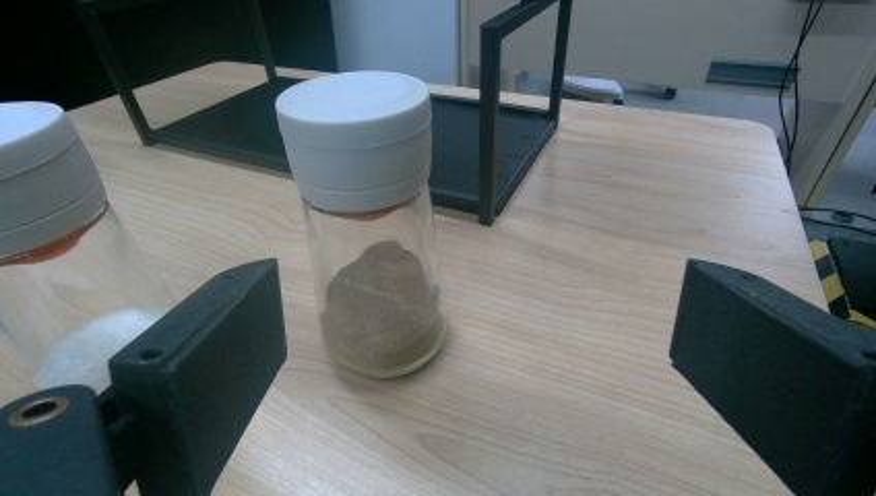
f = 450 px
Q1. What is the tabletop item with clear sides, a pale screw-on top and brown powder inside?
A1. A jar of brown powder

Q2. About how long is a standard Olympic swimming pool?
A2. A standard Olympic swimming pool is 50 metres long.

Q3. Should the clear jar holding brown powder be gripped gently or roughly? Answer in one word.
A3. Gently

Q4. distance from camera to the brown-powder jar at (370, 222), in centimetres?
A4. Looking through the camera, the brown-powder jar at (370, 222) is about 16.8 cm away.

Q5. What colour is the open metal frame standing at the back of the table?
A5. Black

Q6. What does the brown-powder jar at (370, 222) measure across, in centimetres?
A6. The brown-powder jar at (370, 222) measures 5.1 cm across.

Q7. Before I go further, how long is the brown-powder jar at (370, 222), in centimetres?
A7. The length of the brown-powder jar at (370, 222) is about 13.5 cm.

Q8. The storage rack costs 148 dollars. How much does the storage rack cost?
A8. 148 dollars

